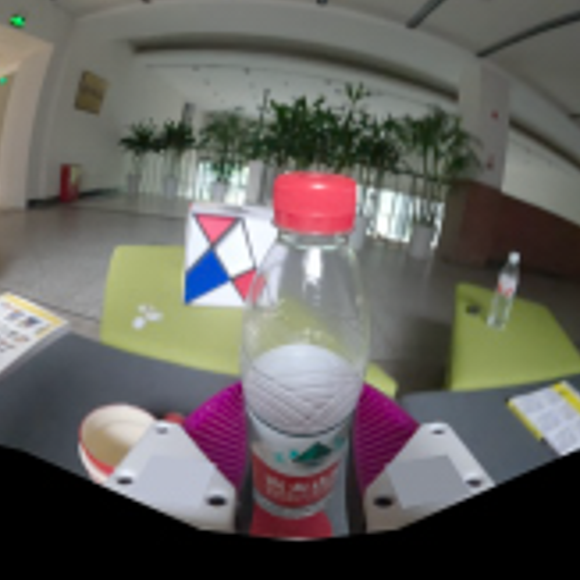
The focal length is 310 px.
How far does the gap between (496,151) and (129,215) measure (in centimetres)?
505.6

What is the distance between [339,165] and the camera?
336.7 centimetres

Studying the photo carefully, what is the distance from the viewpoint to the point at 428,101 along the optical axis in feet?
16.058

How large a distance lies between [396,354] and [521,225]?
407.4cm

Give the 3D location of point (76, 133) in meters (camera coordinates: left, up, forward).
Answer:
(3.539, 2.423, 3.666)

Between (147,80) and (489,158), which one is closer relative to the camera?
(489,158)

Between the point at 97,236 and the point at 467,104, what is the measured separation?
4876 millimetres

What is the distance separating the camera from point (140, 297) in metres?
0.665

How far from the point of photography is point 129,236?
104.57 inches

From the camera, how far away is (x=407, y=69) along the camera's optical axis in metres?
4.010

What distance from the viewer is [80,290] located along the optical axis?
4.812 ft

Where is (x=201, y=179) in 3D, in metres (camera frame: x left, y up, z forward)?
(1.798, 2.170, 5.777)

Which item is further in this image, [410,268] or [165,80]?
[165,80]

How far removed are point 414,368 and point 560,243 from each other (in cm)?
510.9

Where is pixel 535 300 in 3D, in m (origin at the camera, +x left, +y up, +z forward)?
(-2.766, -0.205, 2.701)

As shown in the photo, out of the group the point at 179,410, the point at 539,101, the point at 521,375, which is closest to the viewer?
the point at 179,410

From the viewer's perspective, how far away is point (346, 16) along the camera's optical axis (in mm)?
2713

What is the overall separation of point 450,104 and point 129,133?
657.0 centimetres

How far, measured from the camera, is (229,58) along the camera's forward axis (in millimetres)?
4550

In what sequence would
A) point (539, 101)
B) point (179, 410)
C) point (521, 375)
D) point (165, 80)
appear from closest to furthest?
1. point (179, 410)
2. point (521, 375)
3. point (539, 101)
4. point (165, 80)

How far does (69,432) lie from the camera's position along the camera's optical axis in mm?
274

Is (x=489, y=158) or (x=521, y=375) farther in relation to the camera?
(x=489, y=158)

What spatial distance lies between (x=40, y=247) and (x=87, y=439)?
2605mm
